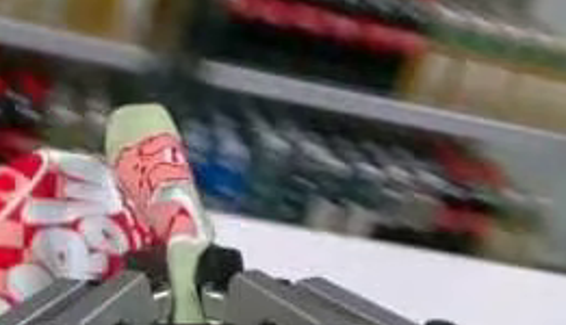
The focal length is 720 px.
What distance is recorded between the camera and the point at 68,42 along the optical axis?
115.2 cm

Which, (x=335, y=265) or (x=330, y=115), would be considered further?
(x=330, y=115)

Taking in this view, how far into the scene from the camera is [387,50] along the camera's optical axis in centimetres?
139.9

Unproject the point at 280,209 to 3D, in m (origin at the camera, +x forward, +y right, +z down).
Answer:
(1.435, -0.011, 0.088)

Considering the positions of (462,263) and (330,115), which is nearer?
(462,263)

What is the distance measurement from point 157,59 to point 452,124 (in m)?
0.594

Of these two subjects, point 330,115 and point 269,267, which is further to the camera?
point 330,115

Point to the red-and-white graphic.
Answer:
(24, 226)

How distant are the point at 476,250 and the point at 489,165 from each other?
0.210 m

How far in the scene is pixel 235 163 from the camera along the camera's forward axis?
4.496 ft

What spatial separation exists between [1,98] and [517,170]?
1.187m

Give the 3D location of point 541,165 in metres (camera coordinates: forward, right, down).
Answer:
(1.743, 0.563, -0.001)

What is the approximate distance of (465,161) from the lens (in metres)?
1.695

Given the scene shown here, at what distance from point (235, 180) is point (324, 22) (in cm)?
33.9

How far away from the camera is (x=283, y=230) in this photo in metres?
0.621

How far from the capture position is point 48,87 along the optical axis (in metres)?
1.269

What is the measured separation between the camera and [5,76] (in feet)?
4.178

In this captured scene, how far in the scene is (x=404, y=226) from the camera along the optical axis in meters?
1.535
